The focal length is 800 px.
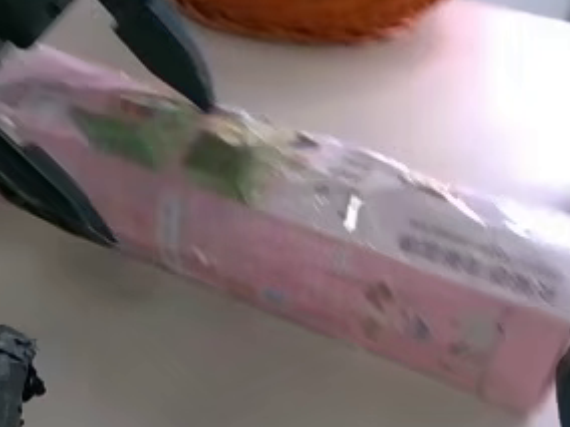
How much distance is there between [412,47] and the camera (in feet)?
1.889

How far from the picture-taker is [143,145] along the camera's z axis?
0.298m

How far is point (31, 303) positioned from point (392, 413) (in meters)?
0.135

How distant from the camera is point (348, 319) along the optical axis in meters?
0.281

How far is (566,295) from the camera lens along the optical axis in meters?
0.248

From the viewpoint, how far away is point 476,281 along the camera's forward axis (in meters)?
0.255

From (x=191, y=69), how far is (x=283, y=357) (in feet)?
0.386

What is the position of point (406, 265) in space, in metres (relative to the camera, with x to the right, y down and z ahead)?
(0.039, 0.017, 0.261)

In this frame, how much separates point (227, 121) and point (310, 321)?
8.4cm

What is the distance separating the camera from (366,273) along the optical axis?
10.59 inches

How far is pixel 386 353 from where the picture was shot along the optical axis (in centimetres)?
28.2

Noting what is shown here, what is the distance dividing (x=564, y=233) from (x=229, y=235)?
112 mm

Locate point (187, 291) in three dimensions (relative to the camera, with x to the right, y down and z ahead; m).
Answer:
(-0.038, 0.031, 0.305)

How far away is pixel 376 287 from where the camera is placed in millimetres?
269

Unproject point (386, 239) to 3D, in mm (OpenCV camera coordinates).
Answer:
(33, 9, 266)

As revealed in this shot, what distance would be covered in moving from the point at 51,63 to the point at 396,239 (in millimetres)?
168

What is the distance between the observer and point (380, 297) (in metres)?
0.271
